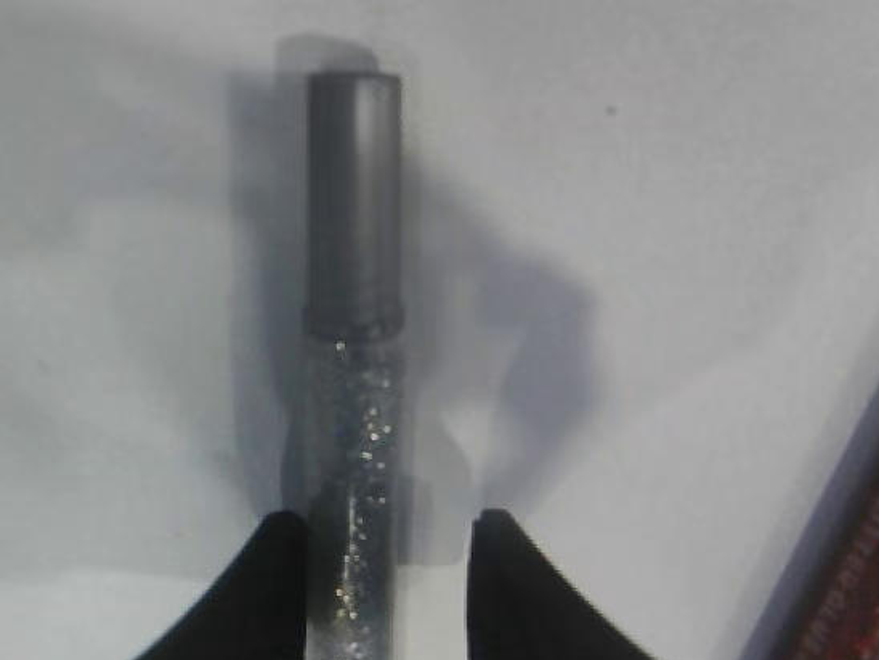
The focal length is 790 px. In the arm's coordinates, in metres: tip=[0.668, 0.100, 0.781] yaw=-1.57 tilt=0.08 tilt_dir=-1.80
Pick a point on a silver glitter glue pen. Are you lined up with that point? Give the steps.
Silver glitter glue pen: pixel (353, 402)
Where the gripper would land: (390, 592)
Offset right in the image ≈ -0.006 m
Offset up in the image ≈ 0.032 m
Image right, in the arm's axes = (cos(yaw), sin(yaw)) = (cos(-1.57), sin(-1.57)) = (0.001, -1.000)
Image up, in the arm's axes = (-sin(yaw), cos(yaw)) = (1.000, 0.001)
Move = offset right × image right + offset up × image up = -0.006 × (0.001, -1.000) + 0.032 × (1.000, 0.001) = (0.032, 0.006) m
Target = tip + move = (0.668, 0.100) + (0.032, 0.006) = (0.700, 0.106) m
Length of the move = √(0.032² + 0.006²) = 0.033 m
Lined up (within 0.02 m)? 0.033 ≥ 0.02, so no
